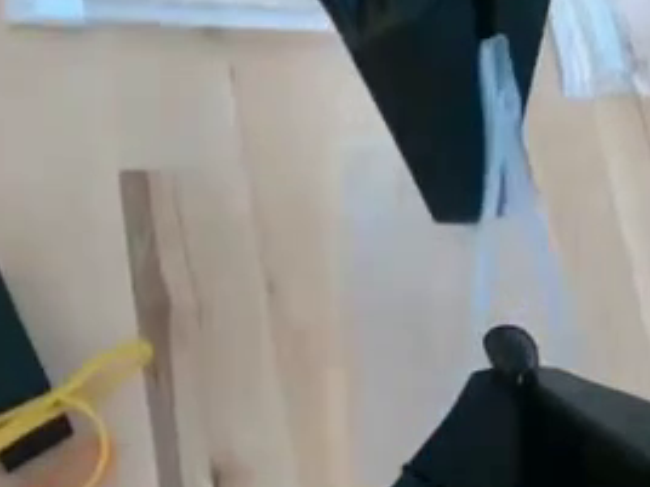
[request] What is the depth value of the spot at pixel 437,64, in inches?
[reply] Estimated at 5.1 in.
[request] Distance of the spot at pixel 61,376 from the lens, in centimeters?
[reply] Close to 24.8 cm.
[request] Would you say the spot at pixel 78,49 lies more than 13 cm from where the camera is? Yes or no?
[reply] Yes
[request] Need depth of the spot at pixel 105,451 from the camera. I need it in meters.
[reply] Somewhere near 0.236 m.
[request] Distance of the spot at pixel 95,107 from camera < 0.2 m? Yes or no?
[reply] No
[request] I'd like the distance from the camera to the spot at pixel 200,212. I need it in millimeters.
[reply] It's about 279 mm away.
